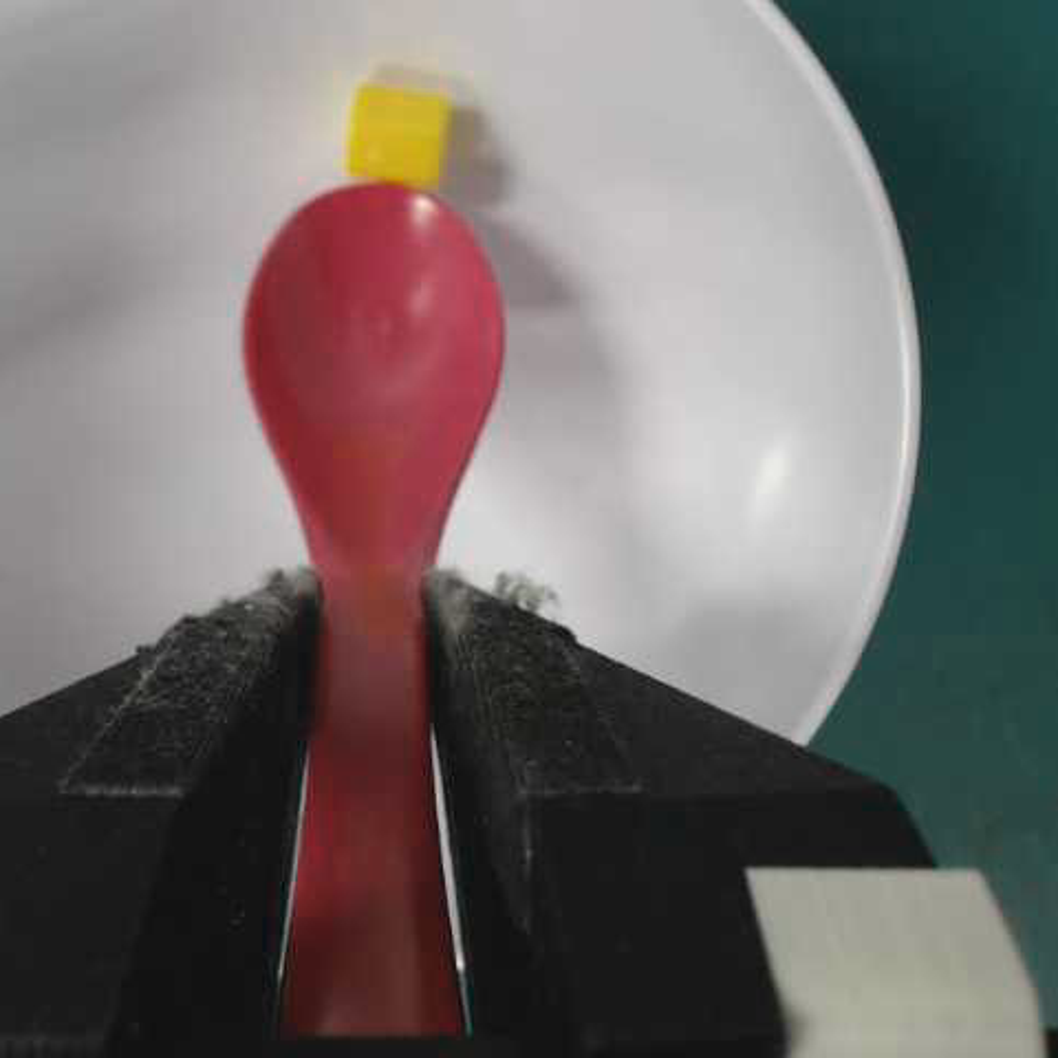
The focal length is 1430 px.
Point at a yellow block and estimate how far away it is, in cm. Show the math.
Pixel: (400, 133)
Edges: (348, 126), (448, 142)
Size in pixels = √((448 − 348)² + (142 − 126)²) = 101 px
True size ≈ 1.5 cm
Distance from the camera = focal length × true size ÷ size in pixels = 1430 × 1.5 ÷ 101 = 21.2 cm
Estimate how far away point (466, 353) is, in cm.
18.4
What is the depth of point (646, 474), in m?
0.23
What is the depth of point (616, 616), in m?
0.23
